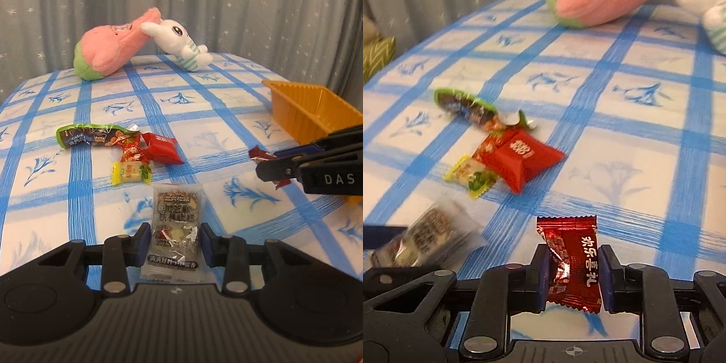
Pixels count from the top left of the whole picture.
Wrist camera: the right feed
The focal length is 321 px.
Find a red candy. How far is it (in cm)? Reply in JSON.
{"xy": [572, 265], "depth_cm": 13.4}
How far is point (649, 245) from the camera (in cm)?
20.9
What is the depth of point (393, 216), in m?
0.24
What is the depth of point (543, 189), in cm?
25.0
